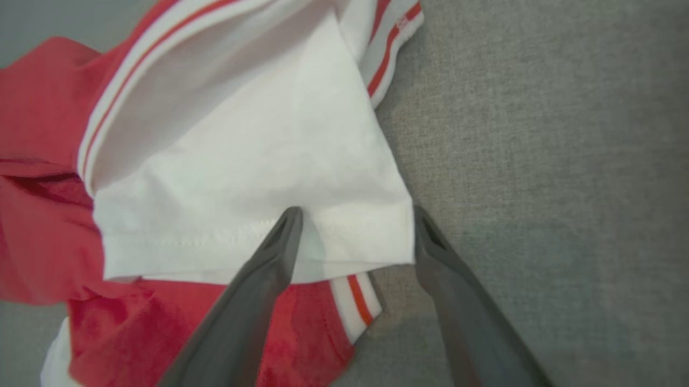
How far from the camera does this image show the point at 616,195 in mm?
82

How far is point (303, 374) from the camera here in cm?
9.9

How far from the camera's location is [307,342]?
3.94 inches

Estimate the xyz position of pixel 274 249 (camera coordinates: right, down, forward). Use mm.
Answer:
(-21, 17, 80)

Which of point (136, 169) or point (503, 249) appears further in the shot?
point (136, 169)

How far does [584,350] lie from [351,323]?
2.92 inches

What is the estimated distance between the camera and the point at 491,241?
9.2 cm

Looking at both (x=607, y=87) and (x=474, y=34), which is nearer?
(x=607, y=87)

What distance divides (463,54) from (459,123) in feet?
0.103

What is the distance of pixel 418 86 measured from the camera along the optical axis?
4.41 inches

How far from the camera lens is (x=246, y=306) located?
0.066 m

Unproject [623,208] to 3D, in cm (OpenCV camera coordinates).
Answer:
(8.9, 0.5, 8.1)

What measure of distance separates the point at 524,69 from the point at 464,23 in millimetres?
33

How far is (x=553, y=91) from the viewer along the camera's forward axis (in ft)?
0.311

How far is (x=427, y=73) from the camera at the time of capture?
11.2 cm

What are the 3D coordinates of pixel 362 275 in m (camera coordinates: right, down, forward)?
(0.007, 0.031, 0.099)

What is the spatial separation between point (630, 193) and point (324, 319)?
0.366 ft

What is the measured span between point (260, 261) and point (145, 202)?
8.3cm

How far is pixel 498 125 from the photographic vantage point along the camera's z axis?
3.88 inches

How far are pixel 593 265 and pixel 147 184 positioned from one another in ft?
0.575

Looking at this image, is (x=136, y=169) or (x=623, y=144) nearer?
(x=623, y=144)
